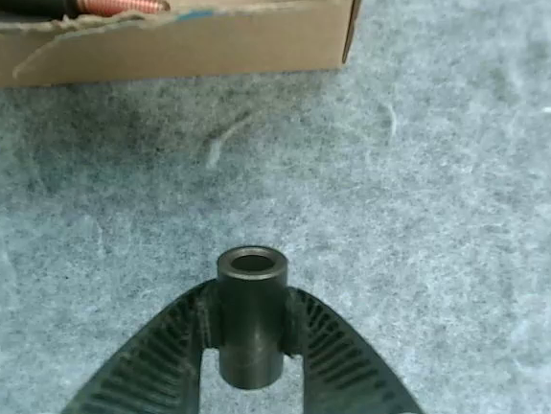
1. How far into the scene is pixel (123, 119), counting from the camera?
approximately 6.4 inches
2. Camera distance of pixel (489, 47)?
approximately 5.9 inches
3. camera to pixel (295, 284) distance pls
approximately 6.0 inches
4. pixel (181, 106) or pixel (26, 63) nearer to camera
pixel (26, 63)
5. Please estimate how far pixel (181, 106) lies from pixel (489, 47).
approximately 4.3 inches
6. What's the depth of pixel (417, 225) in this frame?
approximately 5.9 inches
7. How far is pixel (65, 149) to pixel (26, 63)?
approximately 1.4 inches
